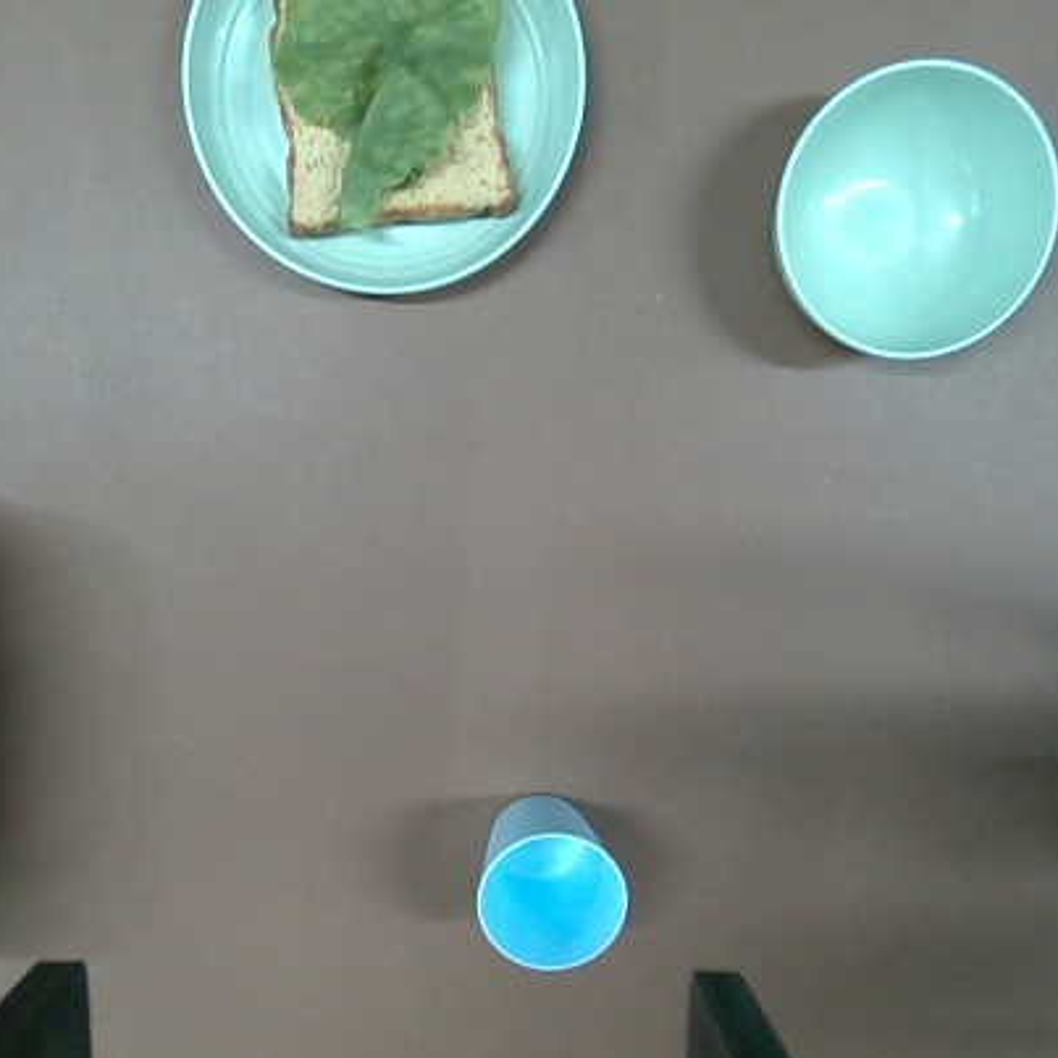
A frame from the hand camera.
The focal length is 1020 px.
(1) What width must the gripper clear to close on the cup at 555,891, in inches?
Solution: ~3.1 inches.
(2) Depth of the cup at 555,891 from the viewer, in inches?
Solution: ~22.6 inches.
